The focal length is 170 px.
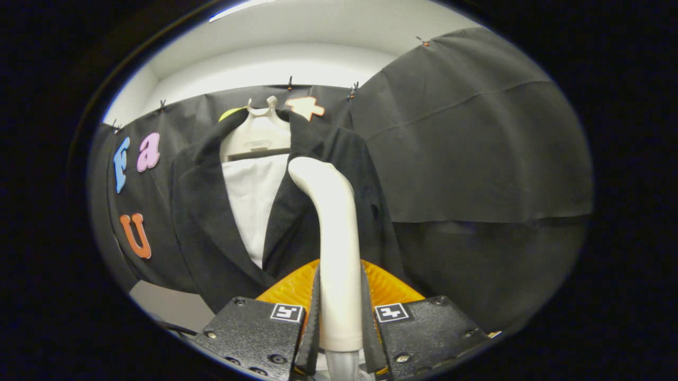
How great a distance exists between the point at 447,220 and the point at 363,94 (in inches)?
30.45

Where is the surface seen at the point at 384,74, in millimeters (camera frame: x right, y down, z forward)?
(183, -608, 559)

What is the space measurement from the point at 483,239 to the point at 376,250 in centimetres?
33.7

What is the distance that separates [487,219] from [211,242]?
583 millimetres

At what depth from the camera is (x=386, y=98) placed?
0.588 m

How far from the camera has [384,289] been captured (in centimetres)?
8.9

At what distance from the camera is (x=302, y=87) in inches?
31.05

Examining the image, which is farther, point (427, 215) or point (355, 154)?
point (427, 215)

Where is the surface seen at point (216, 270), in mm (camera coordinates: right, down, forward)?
(-201, 140, 184)

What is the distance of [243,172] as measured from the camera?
8.92 inches

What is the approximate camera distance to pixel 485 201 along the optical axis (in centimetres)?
31.8

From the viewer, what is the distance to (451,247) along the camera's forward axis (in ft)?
1.407

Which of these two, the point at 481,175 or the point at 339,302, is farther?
the point at 481,175

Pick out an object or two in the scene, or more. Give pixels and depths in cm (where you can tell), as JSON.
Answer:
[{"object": "jacket", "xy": [297, 211], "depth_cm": 22.4}, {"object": "hanger", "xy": [257, 135]}]

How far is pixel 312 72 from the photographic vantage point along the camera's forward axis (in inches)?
31.70

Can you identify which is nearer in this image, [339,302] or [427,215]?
[339,302]

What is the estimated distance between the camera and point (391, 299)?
0.077 metres

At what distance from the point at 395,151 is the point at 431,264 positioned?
49.1cm
